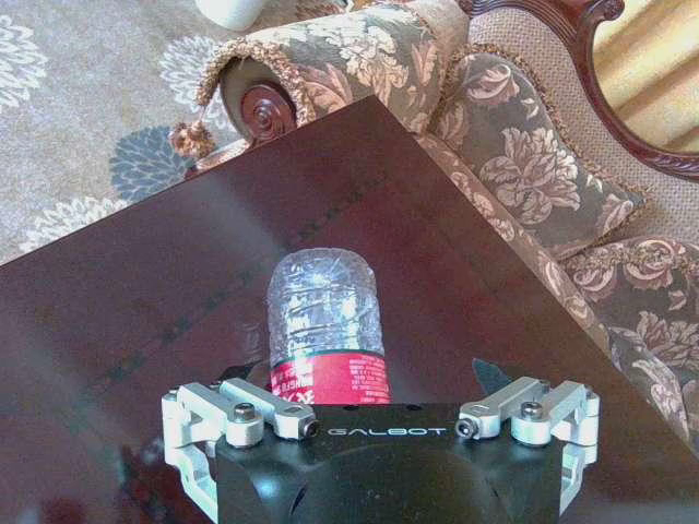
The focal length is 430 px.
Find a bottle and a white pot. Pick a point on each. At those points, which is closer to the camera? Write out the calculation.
Bottle: pixel (326, 348), depth: about 20.9 cm
White pot: pixel (236, 15), depth: about 162.3 cm
Compare the depths: 20.9 < 162.3
Closer: bottle
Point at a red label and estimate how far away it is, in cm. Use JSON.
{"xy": [331, 377], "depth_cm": 20.4}
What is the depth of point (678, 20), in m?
1.54
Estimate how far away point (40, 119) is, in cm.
111.5
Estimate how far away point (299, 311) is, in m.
0.22
